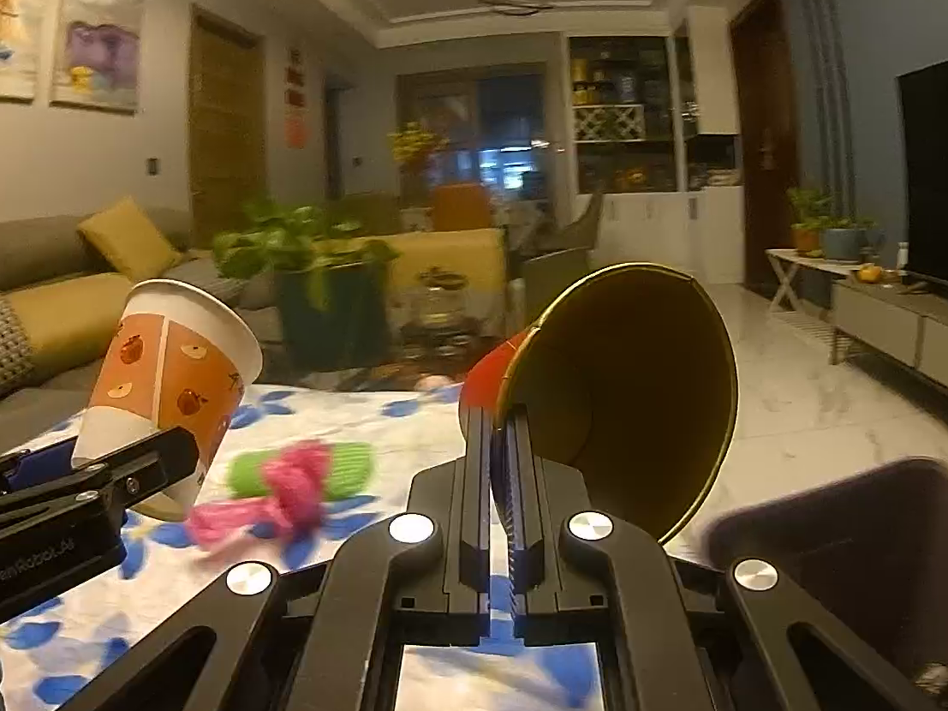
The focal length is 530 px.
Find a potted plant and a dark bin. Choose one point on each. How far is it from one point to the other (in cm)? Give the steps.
Potted plant: pixel (329, 274), depth ≈ 67.9 cm
Dark bin: pixel (900, 549), depth ≈ 30.0 cm
Gap across the image ≈ 59.8 cm
Depth gap = 67.9 - 30.0 = 37.9 cm
Total distance = √(gap across the image² + depth gap²) = √(59.8² + 37.9²) = 70.8 cm
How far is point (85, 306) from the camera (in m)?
1.40
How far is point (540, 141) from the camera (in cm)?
497.1
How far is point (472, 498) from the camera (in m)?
0.09
